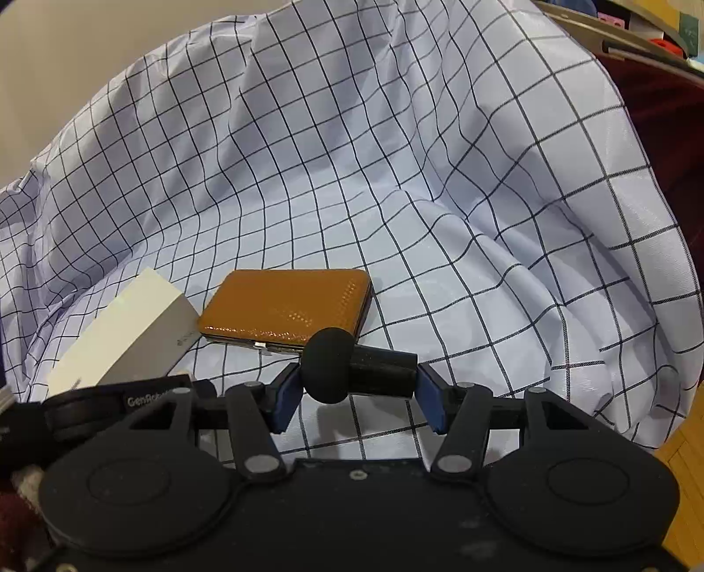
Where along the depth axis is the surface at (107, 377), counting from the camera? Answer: 7.9 inches
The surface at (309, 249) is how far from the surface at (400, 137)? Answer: 6.6 inches
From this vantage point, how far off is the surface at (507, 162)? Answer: 8.4 inches
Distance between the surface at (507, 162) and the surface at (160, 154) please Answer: 16.3 inches
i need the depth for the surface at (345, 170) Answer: 15.1 inches
